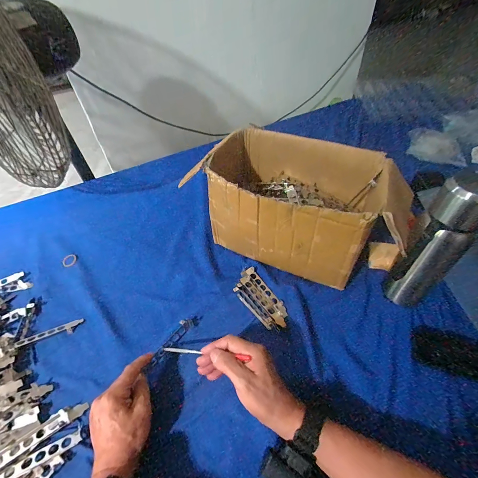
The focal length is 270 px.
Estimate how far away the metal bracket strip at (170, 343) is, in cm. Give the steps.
Edges: (197, 316), (148, 366)
Physical size ≈ 11.9 cm
Size in the image = √((197 − 148)² + (366 − 316)²) = 70 px
Depth = focal length × physical size / size in the image = 270 × 11.9 / 70 = 45.9 cm
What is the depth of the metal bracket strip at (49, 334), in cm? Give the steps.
Edges: (14, 347), (84, 321)
Physical size ≈ 13.4 cm
Size in the image = √((84 − 14)² + (347 − 321)²) = 75 px
Depth = focal length × physical size / size in the image = 270 × 13.4 / 75 = 48.2 cm
